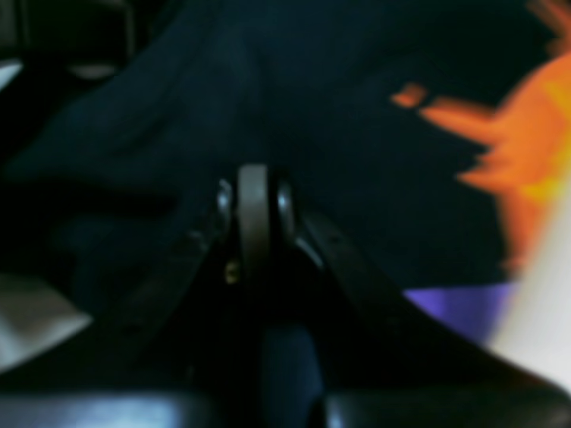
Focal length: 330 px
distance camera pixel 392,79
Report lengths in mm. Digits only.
143

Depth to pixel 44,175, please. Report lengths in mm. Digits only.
134

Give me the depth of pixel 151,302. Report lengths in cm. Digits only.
6.0

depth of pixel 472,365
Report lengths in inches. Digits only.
1.9

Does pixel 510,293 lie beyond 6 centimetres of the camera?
Yes

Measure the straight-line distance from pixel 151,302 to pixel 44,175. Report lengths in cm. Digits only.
11.2

